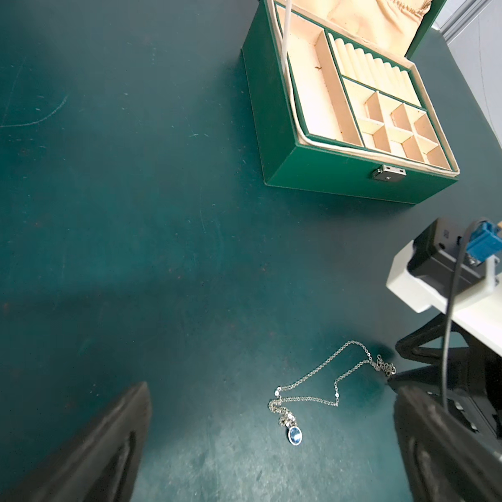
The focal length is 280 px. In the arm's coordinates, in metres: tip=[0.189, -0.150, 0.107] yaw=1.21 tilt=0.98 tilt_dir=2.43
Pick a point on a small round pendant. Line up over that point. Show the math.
Small round pendant: at (295, 434)
Spot straight below the gripper: (199, 391)
Offset right in the image ≈ 0.069 m
Offset up in the image ≈ -0.027 m
Image right, in the arm's axes = (cos(yaw), sin(yaw)) = (cos(1.21), sin(1.21)) = (0.353, 0.936)
Image up, in the arm's axes = (-sin(yaw), cos(yaw)) = (-0.936, 0.353)
Move = offset right × image right + offset up × image up = 0.069 × (0.353, 0.936) + (-0.027) × (-0.936, 0.353) = (0.050, 0.055) m
Goal = tip + move = (0.189, -0.150) + (0.050, 0.055) = (0.239, -0.095) m
Distance to move = √(0.050² + 0.055²) = 0.074 m
Lined up before the move (within 0.02 m)? 0.074 ≥ 0.02, so no
